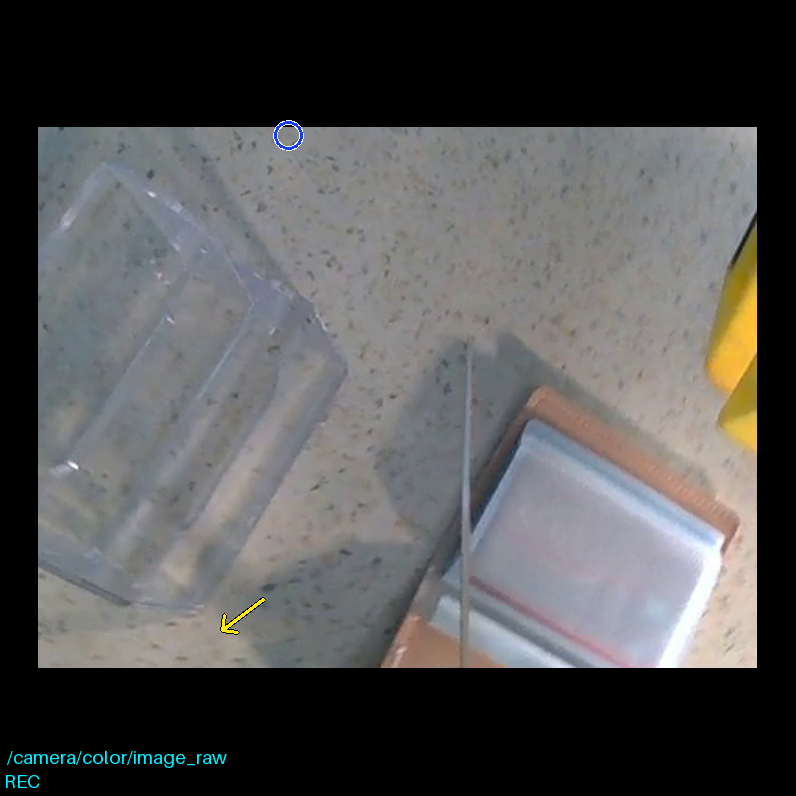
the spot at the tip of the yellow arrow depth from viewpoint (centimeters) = 24.7
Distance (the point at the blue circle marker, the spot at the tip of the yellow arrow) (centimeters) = 18.1
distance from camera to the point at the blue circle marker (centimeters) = 27.9
